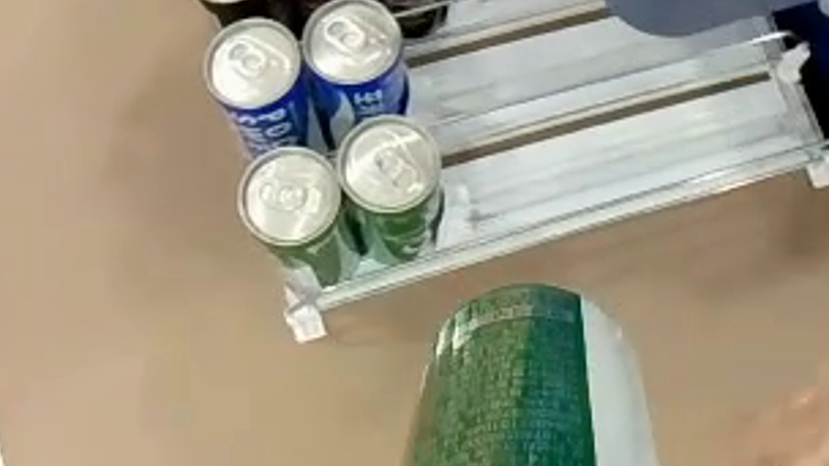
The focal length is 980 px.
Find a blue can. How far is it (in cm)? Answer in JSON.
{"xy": [353, 39], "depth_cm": 50.4}
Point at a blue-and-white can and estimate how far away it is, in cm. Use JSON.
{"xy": [254, 77], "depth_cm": 49.5}
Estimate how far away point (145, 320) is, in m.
0.608
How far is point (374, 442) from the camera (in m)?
0.600
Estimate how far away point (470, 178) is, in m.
0.633
